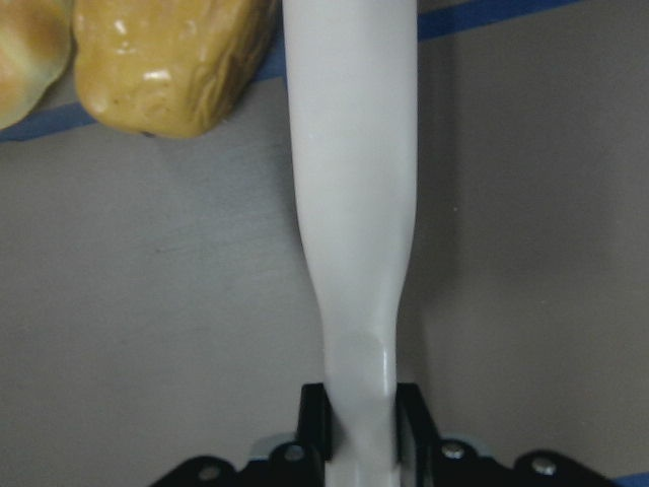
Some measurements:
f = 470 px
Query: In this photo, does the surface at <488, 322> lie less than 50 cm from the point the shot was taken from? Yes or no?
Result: yes
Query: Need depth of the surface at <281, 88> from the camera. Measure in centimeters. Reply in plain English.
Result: Looking through the camera, the surface at <281, 88> is about 19.3 cm away.
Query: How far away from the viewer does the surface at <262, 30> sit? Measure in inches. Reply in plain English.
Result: Along the camera's viewing axis, the surface at <262, 30> is 6.9 in out.
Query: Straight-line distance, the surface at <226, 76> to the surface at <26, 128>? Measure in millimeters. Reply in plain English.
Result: The straight-line distance between the surface at <226, 76> and the surface at <26, 128> is 96 mm.
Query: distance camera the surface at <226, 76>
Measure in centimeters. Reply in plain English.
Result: From the viewpoint of this photo, the surface at <226, 76> is 17.1 cm away.
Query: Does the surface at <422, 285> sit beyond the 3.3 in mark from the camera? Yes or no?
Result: yes
